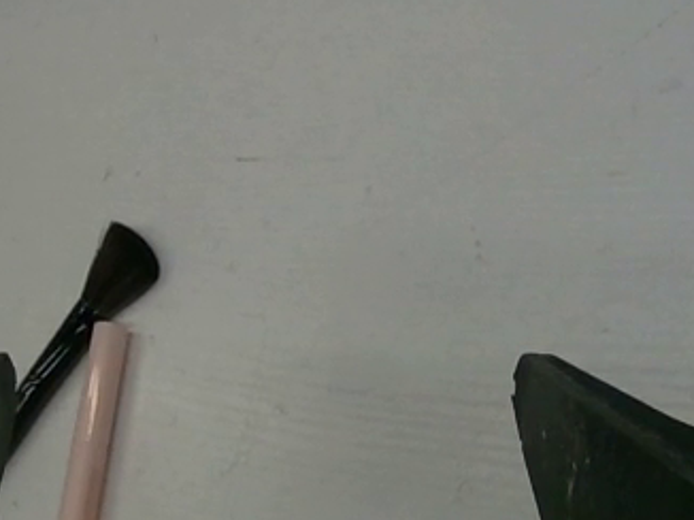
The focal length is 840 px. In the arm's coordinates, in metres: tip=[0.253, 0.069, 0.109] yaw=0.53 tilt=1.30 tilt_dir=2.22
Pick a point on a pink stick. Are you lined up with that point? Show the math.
Pink stick: pixel (77, 516)
Spot straight below the gripper: (419, 480)
Gap right in the picture ≈ -0.116 m
Gap up in the picture ≈ -0.005 m
Picture right, in the arm's axes = (cos(yaw), sin(yaw)) = (cos(0.53), sin(0.53)) = (0.863, 0.506)
Picture up, in the arm's axes = (-sin(yaw), cos(yaw)) = (-0.506, 0.863)
Move = gap right * picture right + gap up * picture up = -0.116 * (0.863, 0.506) + (-0.005) * (-0.506, 0.863) = (-0.098, -0.063) m
Goal = tip + move = (0.253, 0.069) + (-0.098, -0.063) = (0.155, 0.006) m
Distance to move = sqrt((-0.098)^2 + (-0.063)^2) = 0.117 m
Lined up (within 0.02 m)? 0.117 >= 0.02, so no
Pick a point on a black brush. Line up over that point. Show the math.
Black brush: pixel (90, 303)
Spot straight below the gripper: (419, 480)
Gap right in the picture ≈ -0.117 m
Gap up in the picture ≈ 0.071 m
Picture right, in the arm's axes = (cos(yaw), sin(yaw)) = (cos(0.53), sin(0.53)) = (0.863, 0.506)
Picture up, in the arm's axes = (-sin(yaw), cos(yaw)) = (-0.506, 0.863)
Move = gap right * picture right + gap up * picture up = -0.117 * (0.863, 0.506) + 0.071 * (-0.506, 0.863) = (-0.137, 0.002) m
Goal = tip + move = (0.253, 0.069) + (-0.137, 0.002) = (0.116, 0.071) m
Distance to move = sqrt((-0.137)^2 + 0.002^2) = 0.137 m
Lined up already (within 0.02 m)? 0.137 >= 0.02, so no
